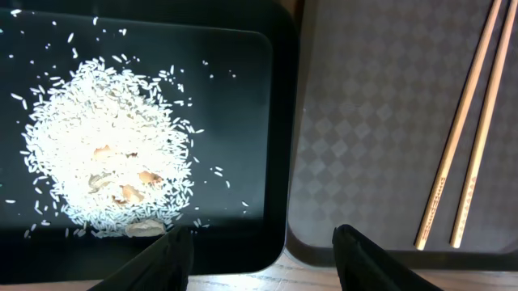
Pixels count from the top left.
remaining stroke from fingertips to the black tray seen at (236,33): 14.3 cm.
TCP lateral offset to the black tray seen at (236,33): 1.8 cm to the left.
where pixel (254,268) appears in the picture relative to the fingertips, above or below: Below.
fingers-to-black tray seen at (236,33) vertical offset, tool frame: 6.1 cm up.
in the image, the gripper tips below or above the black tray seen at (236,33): Below.
